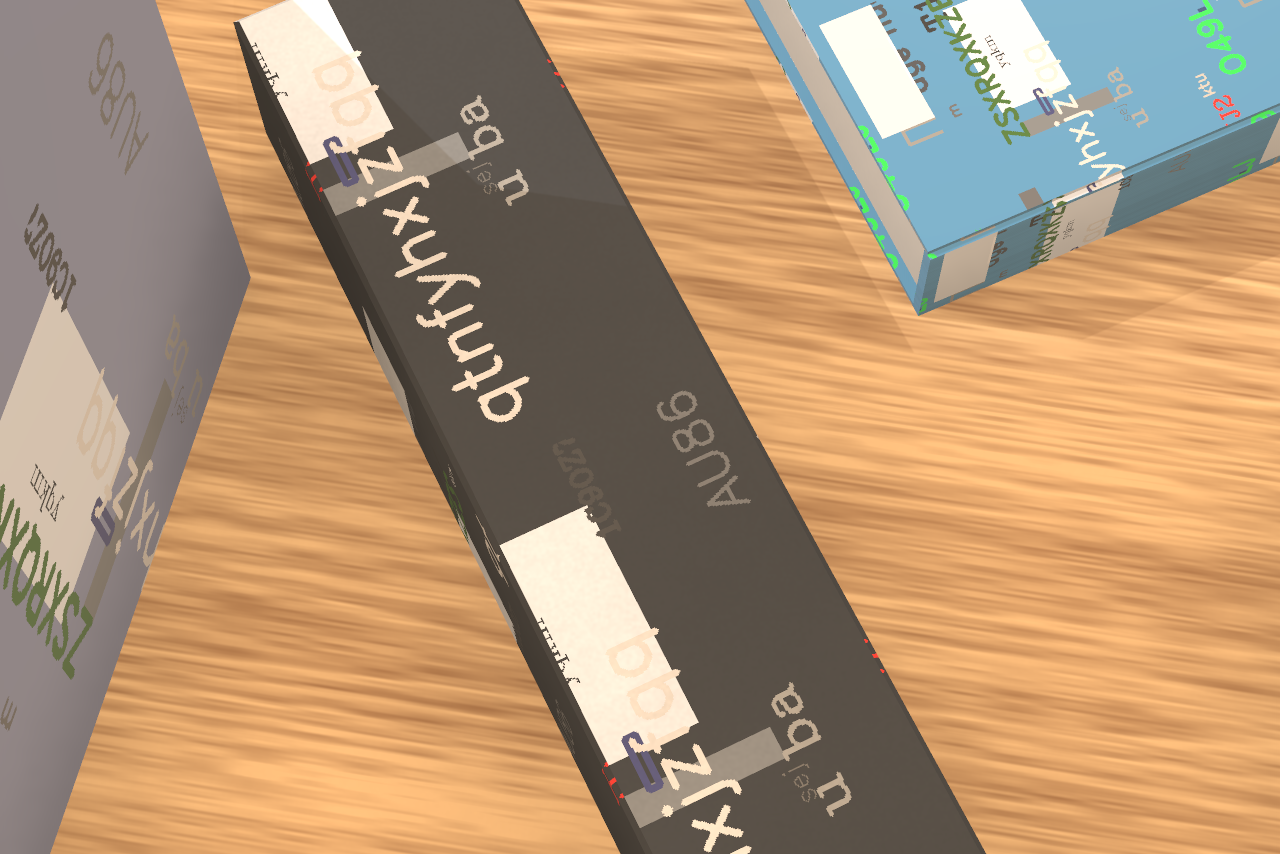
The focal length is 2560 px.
Along the viewing direction, how far away is the point at (1268, 455)?
[A] 79.0 cm [B] 40.1 cm
[B]
From the camera, how far is the point at (119, 703)?
[A] 56.8 cm [B] 38.7 cm
[B]
Say the depth of the point at (1014, 654).
[A] 38.9 cm [B] 61.3 cm
[A]
